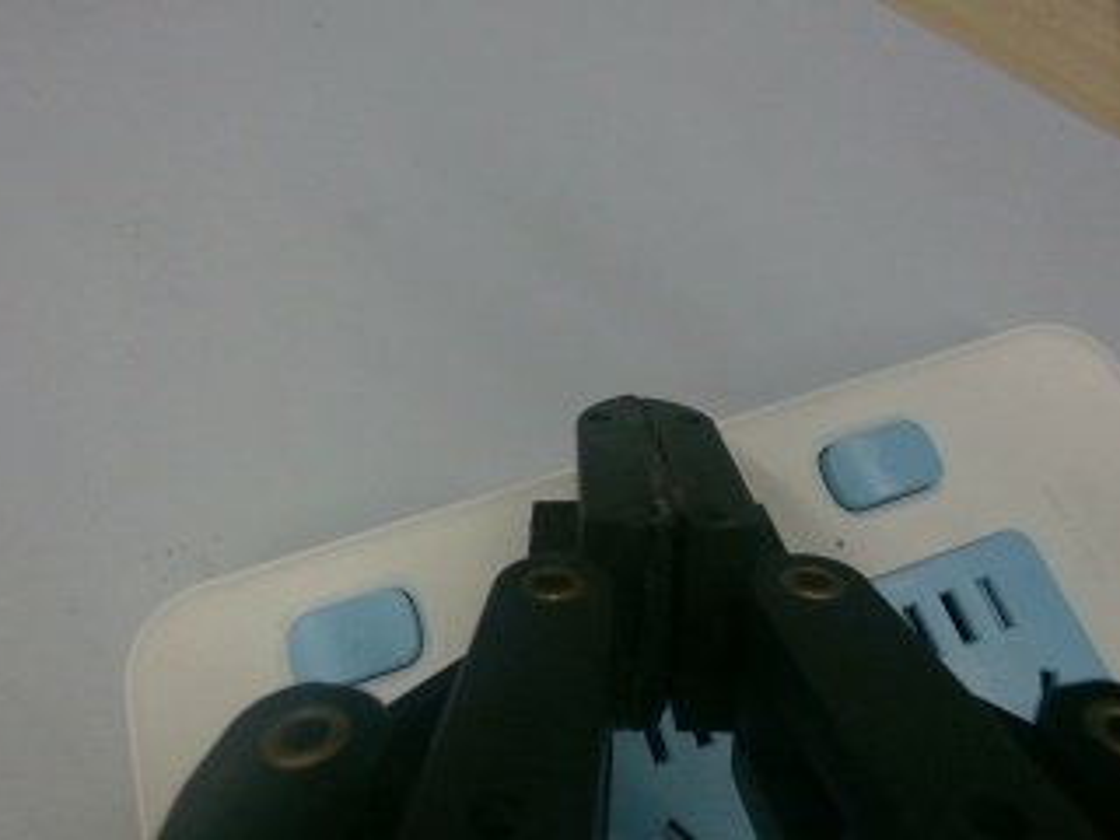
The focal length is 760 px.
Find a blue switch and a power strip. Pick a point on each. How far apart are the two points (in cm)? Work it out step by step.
Blue switch: at (880, 463), depth ≈ 11.8 cm
Power strip: at (978, 470), depth ≈ 12.0 cm
Offset across the image ≈ 1.6 cm
Depth offset = 12.0 − 11.8 = 0.2 cm
Distance = √(offset across the image² + depth offset²) = √(1.6² + 0.2²) = 1.6 cm
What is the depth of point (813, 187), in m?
0.179
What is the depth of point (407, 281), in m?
0.166
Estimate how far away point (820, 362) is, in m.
0.160
